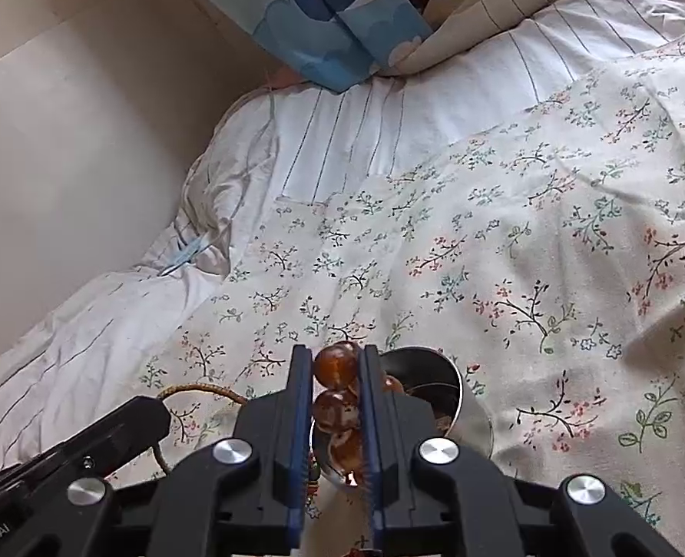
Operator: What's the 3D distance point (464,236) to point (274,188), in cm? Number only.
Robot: 43.0
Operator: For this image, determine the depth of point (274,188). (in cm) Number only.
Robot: 75.6
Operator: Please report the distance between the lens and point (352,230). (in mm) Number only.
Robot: 587
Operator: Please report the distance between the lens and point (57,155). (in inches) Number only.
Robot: 32.4
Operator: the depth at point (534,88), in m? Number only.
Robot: 0.542
